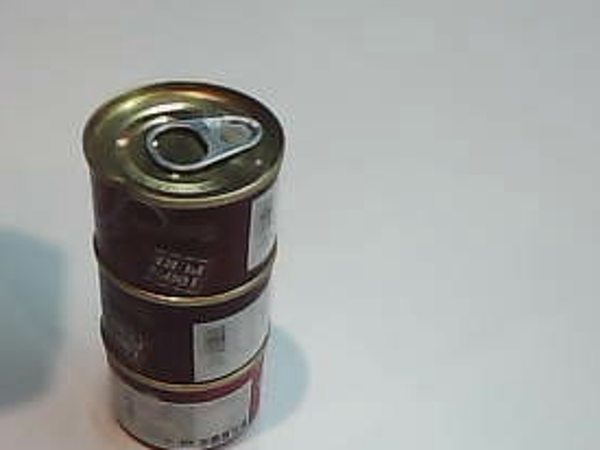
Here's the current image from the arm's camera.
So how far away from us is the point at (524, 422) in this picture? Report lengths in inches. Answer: approximately 13.5 inches
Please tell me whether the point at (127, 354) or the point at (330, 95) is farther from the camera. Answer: the point at (330, 95)
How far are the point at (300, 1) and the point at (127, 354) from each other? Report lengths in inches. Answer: approximately 11.8 inches
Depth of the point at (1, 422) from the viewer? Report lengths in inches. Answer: approximately 12.7 inches
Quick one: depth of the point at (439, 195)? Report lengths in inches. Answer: approximately 17.0 inches
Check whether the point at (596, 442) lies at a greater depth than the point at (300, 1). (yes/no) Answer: no
